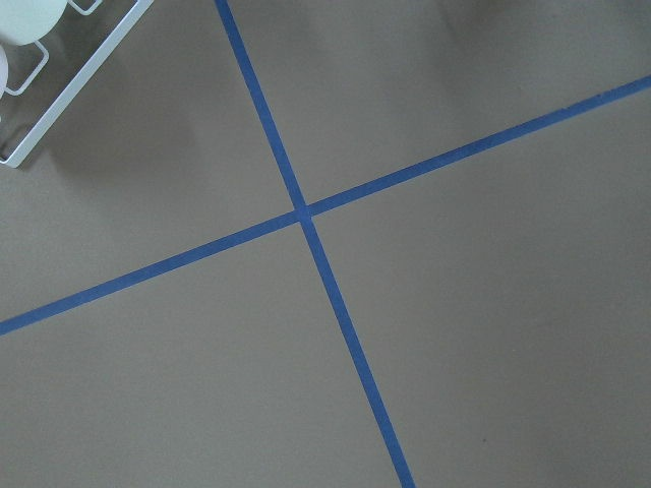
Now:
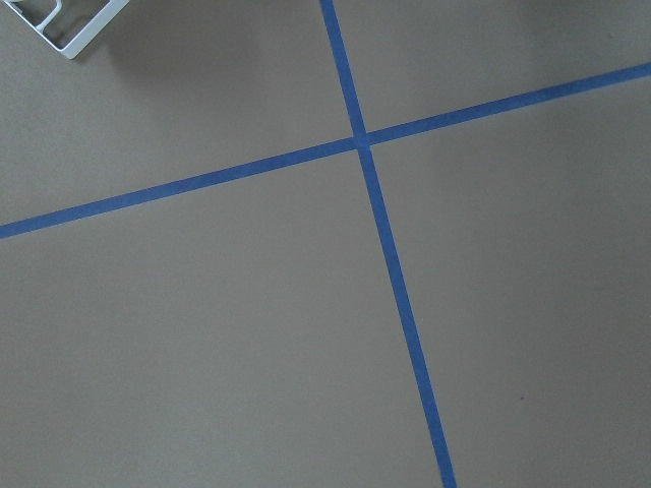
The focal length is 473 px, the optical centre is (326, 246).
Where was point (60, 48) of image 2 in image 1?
[4, 159]
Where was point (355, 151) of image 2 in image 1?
[298, 224]
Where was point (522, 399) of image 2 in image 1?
[484, 440]
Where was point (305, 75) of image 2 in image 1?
[242, 158]
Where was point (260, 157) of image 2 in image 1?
[208, 239]
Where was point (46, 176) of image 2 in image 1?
[2, 283]
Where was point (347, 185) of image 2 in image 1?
[294, 257]
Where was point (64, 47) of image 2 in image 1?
[8, 157]
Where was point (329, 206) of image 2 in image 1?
[279, 279]
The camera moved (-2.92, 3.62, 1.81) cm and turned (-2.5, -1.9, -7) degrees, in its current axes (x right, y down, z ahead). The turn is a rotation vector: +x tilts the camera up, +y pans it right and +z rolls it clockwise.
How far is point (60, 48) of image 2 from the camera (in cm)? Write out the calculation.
In image 1: (4, 159)
Lens distortion: small
Corrected for the turn = (4, 159) rotated by (2.5, 1.9, 7) degrees = (37, 102)
Shift in y = 102 − 48 = 54 px
Pixels from centre = 102 − 246 = -144 px
Depth = (focal length × move down − pixels from centre × move ahead) / shift = (473 × 3.62 − (-144) × 1.81) / 54 = (1712.26 − (-260.64)) / 54 = 1972.9 / 54 = 36.5 cm
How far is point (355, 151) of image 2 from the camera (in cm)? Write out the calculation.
In image 1: (298, 224)
Lens distortion: small
Corrected for the turn = (298, 224) rotated by (2.5, 1.9, 7) degrees = (318, 201)
Shift in y = 201 − 151 = 50 px
Pixels from centre = 201 − 246 = -45 px
Depth = (focal length × move down − pixels from centre × move ahead) / shift = (473 × 3.62 − (-45) × 1.81) / 50 = (1712.26 − (-81.45)) / 50 = 1793.71 / 50 = 35.9 cm
